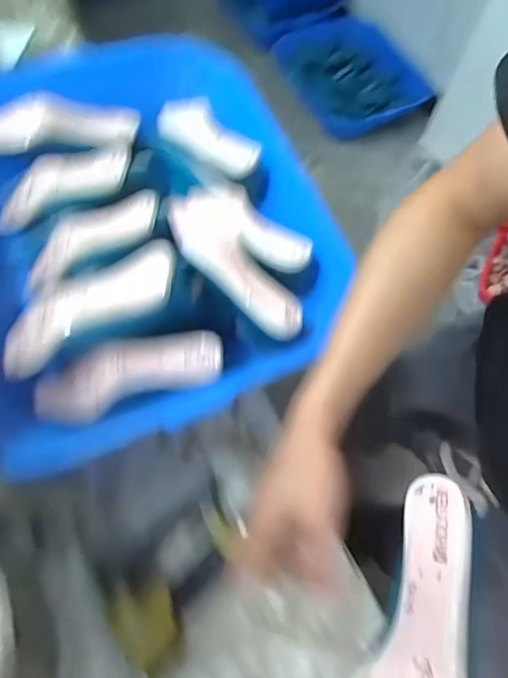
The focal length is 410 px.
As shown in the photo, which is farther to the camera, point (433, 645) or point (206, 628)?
point (206, 628)

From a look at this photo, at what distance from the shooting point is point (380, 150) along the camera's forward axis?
62.32 inches

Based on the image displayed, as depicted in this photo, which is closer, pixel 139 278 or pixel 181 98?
pixel 139 278

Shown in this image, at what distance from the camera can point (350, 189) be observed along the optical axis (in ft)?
5.216

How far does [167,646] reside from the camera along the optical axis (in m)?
0.482

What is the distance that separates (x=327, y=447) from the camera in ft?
1.153

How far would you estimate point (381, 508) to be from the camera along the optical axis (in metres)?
1.012

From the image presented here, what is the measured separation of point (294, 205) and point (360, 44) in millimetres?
1454

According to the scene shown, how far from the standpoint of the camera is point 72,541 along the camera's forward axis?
0.539 m

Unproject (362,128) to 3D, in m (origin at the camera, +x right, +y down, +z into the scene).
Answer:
(0.417, -0.810, 1.546)

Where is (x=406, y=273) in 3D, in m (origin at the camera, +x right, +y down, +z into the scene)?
(0.131, -0.057, 0.348)

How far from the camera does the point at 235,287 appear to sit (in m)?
0.531

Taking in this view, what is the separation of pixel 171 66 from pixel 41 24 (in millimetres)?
552

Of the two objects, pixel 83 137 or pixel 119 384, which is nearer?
pixel 119 384

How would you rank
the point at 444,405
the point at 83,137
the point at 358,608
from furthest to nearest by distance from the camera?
the point at 83,137, the point at 358,608, the point at 444,405

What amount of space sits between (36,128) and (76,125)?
58mm

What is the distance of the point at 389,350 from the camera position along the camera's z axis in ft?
1.201

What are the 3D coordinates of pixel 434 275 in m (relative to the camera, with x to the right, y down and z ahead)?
(0.157, -0.055, 0.352)

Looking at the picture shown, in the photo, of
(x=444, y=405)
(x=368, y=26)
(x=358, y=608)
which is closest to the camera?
(x=444, y=405)

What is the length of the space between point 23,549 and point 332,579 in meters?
0.388

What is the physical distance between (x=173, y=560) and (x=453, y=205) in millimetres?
521

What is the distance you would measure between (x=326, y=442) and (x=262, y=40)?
181.4 centimetres

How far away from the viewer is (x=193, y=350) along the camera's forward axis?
0.534 metres
